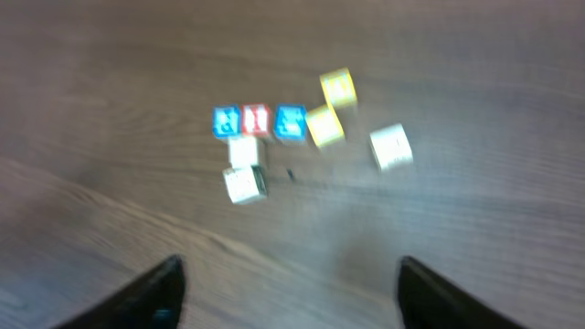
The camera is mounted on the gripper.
For someone facing the camera, would it be right to tell them the block located at <390, 147> is on their left compared to the red-sided cube located at <257, 114>? -> yes
From the camera's view, which of left or right makes the statement 'the block located at <390, 147> lies to the ___ of the red-sided cube located at <257, 114>' untrue? -> left
